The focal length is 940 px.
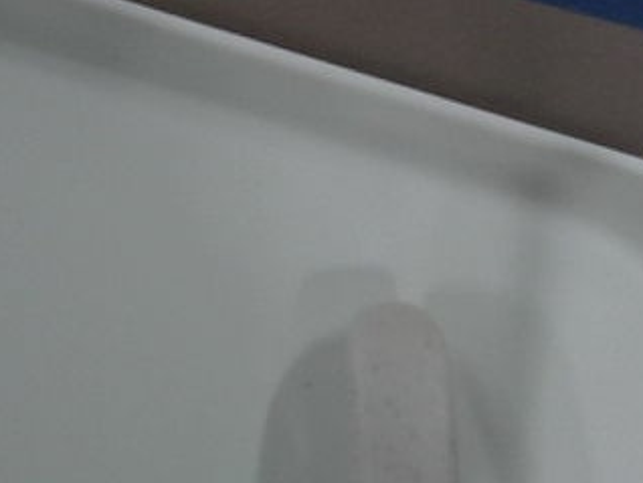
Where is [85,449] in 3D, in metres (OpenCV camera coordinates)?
(-0.042, 0.037, 0.171)

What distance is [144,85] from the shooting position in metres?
0.176

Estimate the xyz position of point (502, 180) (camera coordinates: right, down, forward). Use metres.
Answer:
(0.034, -0.011, 0.174)

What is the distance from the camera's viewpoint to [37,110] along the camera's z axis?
0.176 metres

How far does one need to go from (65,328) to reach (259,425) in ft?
0.129

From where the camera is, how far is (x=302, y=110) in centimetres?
17.4

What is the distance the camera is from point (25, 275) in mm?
174

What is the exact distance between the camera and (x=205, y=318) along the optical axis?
173 millimetres

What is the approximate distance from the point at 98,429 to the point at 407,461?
59mm

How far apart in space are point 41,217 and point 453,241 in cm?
7.6

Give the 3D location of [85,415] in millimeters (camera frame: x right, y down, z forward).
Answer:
(-42, 31, 171)

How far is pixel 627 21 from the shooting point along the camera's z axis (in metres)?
0.181

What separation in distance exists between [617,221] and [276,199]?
0.063 metres

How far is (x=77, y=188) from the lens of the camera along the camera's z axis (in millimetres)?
175

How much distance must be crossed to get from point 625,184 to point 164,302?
86 millimetres

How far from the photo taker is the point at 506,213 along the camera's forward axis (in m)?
0.175

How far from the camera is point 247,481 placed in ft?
0.560
